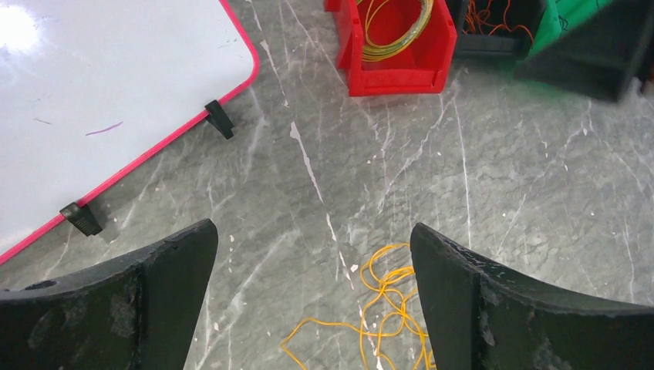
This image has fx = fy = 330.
is the gripper right of the whiteboard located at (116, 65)
Answer:
Yes.
distance from camera to the whiteboard? No need to be exact.
Answer:
Roughly 28 centimeters.
